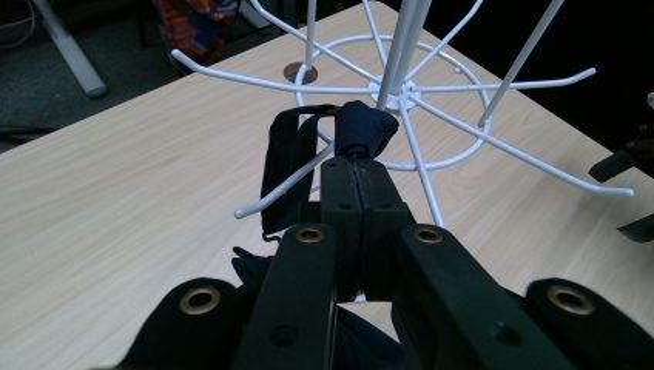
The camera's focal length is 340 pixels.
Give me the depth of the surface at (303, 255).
approximately 7.0 cm

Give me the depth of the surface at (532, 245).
approximately 36.8 cm

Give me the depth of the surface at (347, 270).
approximately 8.9 cm

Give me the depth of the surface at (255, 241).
approximately 33.8 cm

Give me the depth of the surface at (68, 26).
approximately 149.2 cm

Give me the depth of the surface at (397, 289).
approximately 8.4 cm

